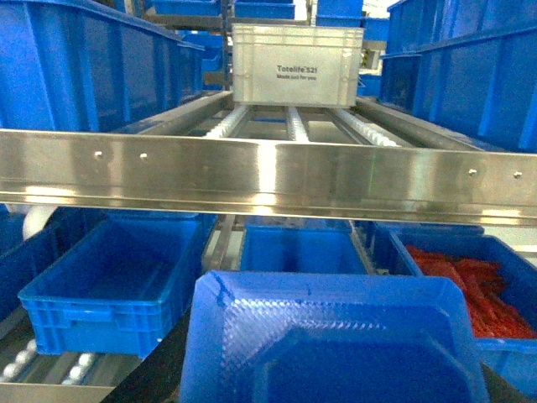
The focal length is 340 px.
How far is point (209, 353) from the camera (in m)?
0.065
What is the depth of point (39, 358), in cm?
78.8
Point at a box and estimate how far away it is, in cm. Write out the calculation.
Location: (297, 66)
Edge pixels: (233, 63), (358, 68)
Apparent size = sqrt((358 - 233)^2 + (68 - 63)^2) = 125 px
Actual size: about 36.3 cm
Distance = focal length * actual size / apparent size = 340 * 36.3 / 125 = 98.7 cm
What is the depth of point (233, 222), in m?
1.441
